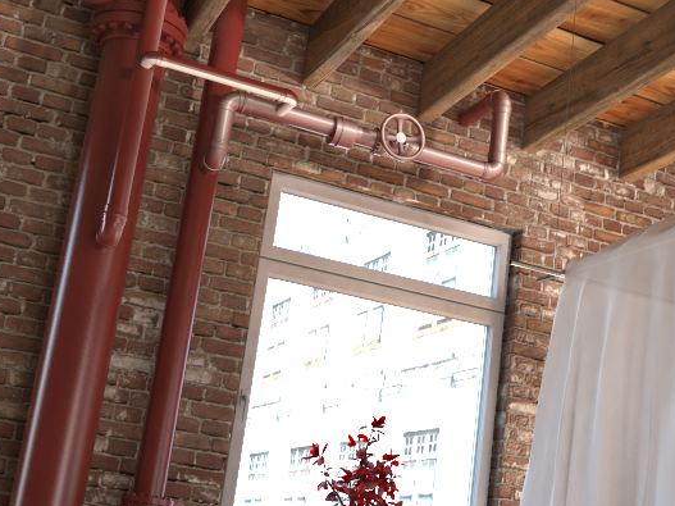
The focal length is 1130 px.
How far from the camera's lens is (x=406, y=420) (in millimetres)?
5090

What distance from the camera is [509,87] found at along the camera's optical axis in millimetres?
5523

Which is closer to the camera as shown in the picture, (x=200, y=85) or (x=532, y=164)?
(x=200, y=85)

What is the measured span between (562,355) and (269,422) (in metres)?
1.57

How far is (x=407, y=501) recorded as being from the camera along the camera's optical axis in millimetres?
5014

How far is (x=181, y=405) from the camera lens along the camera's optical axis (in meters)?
4.61

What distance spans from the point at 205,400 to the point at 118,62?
4.60 feet

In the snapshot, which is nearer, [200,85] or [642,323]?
[642,323]

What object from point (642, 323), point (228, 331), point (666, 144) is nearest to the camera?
point (642, 323)

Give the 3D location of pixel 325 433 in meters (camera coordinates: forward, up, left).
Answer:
(4.93, -0.79, 0.04)

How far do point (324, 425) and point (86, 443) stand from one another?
3.81ft

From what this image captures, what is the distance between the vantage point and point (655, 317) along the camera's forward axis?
132 inches

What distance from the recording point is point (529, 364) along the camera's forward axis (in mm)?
5298

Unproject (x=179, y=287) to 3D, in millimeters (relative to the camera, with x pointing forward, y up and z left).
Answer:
(4452, -136, 613)

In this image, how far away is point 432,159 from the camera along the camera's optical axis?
4861 mm

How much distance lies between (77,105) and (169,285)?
34.0 inches

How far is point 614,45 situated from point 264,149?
5.28 ft

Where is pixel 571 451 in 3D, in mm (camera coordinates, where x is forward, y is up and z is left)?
(3507, -622, -738)

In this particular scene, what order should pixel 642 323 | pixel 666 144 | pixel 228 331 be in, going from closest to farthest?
pixel 642 323
pixel 228 331
pixel 666 144

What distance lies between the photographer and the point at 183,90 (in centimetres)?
489

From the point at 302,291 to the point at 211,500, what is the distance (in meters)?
1.00

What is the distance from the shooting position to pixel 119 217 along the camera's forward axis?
13.7 feet

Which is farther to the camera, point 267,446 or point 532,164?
point 532,164
